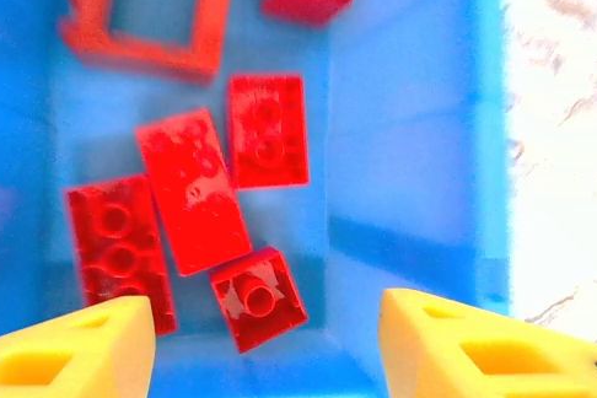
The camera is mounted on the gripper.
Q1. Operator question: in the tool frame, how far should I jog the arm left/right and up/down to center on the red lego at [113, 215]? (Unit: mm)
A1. 59 millimetres to the left and 39 millimetres down

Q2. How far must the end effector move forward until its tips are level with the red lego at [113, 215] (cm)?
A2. 9.0 centimetres

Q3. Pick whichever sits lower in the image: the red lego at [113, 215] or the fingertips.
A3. the fingertips

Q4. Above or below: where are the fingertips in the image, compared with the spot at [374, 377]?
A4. above

